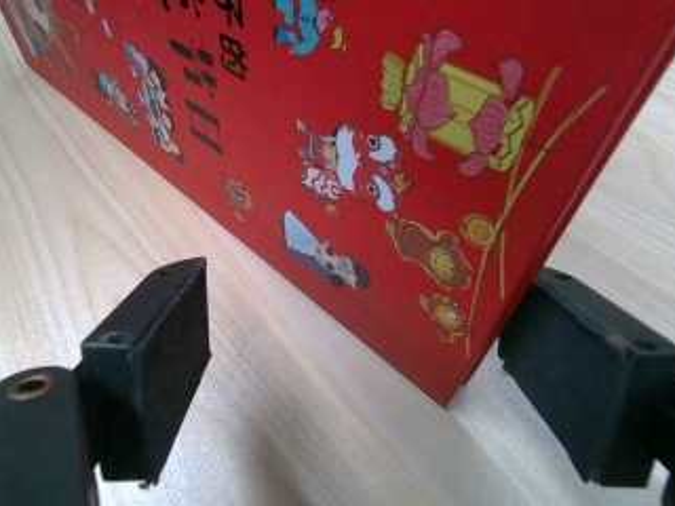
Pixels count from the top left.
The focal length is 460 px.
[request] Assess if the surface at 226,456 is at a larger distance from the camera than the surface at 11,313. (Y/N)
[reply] N
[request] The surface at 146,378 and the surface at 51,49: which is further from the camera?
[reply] the surface at 51,49
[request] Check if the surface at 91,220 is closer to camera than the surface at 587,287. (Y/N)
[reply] N
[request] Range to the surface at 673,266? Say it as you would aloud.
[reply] fifteen centimetres
